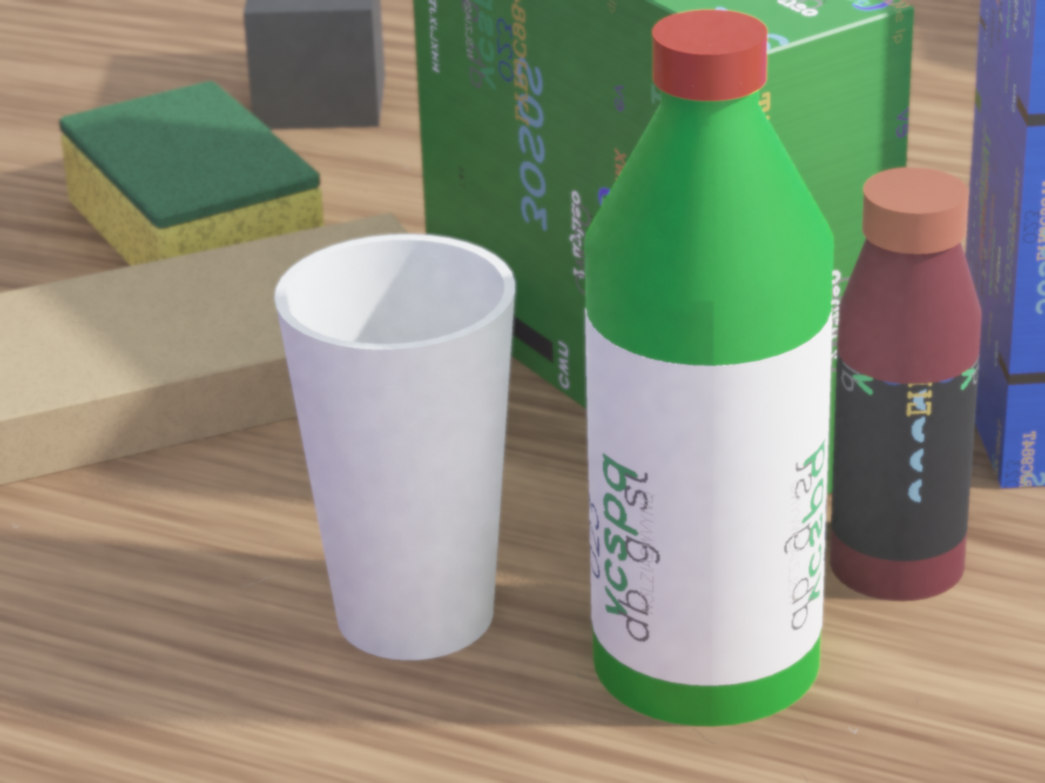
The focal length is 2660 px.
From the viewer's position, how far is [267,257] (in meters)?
0.97

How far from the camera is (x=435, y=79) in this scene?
93.7 cm

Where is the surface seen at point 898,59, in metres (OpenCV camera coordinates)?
(0.114, -0.101, 0.805)

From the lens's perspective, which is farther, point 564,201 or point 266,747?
point 564,201

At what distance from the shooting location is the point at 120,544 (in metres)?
0.86

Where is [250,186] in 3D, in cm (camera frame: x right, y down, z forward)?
(-10.2, -7.7, 99.6)

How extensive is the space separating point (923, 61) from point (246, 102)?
0.30 meters

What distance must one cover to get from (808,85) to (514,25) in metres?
0.13

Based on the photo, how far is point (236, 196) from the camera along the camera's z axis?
990 millimetres

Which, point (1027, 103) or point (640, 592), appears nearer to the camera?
point (640, 592)

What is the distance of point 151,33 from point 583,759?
22.44 inches

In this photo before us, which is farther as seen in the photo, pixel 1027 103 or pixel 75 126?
pixel 75 126

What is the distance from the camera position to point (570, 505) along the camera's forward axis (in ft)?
2.85

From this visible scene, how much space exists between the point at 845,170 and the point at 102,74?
1.557ft

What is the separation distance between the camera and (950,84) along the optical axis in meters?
1.15

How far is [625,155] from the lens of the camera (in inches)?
33.38

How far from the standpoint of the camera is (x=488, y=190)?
93.0 cm
